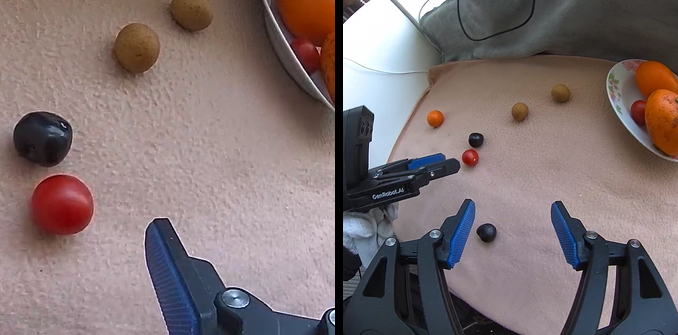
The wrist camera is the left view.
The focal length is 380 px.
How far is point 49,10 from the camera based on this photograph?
0.597ft

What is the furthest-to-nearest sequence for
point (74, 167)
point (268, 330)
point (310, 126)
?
point (310, 126)
point (74, 167)
point (268, 330)

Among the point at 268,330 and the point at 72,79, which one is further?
the point at 72,79

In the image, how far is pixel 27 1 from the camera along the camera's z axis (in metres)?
0.176

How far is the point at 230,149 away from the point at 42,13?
0.136 metres

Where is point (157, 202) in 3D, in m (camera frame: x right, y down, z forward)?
(-0.005, 0.017, 0.185)

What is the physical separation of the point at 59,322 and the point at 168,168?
95 mm

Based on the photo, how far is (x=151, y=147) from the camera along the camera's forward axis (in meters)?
0.193

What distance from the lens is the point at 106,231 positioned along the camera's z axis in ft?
0.538

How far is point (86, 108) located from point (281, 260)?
15.0 cm

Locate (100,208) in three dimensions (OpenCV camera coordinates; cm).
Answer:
(-3.0, 1.9, 16.6)

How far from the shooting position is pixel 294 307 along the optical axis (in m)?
0.220

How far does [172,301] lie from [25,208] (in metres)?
0.080

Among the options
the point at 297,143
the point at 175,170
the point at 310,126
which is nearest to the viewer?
the point at 175,170

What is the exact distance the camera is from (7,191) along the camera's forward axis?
14.2cm

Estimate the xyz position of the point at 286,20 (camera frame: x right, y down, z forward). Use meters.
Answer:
(0.118, -0.130, 0.318)

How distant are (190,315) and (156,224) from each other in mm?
39

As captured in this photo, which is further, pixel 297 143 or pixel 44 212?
pixel 297 143

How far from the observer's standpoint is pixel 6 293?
128 mm

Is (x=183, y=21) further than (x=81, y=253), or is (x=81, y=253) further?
(x=183, y=21)

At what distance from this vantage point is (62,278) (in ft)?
0.472

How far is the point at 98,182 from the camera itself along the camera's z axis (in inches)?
6.67

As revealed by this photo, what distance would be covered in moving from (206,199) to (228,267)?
3.9 centimetres
